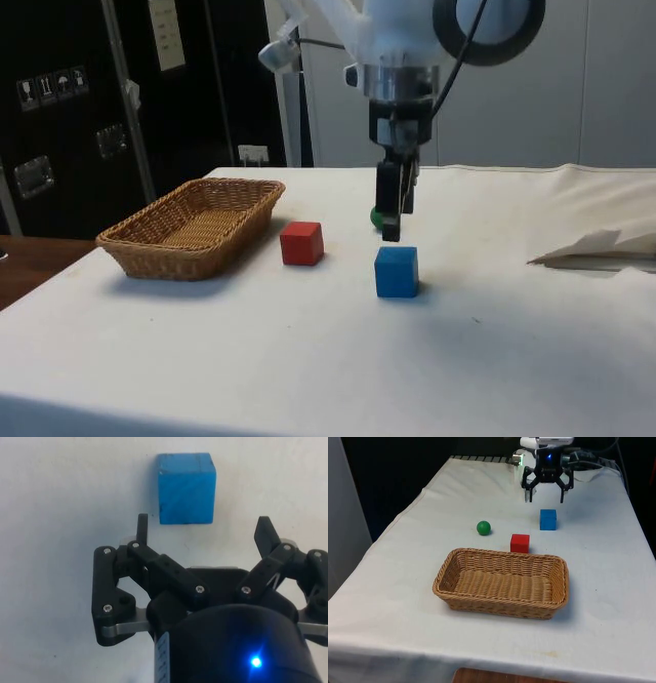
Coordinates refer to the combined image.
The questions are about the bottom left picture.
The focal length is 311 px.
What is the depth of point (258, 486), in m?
0.320
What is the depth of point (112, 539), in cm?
35.7
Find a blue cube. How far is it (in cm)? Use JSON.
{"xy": [186, 487], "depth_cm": 26.4}
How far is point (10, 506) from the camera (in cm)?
33.2
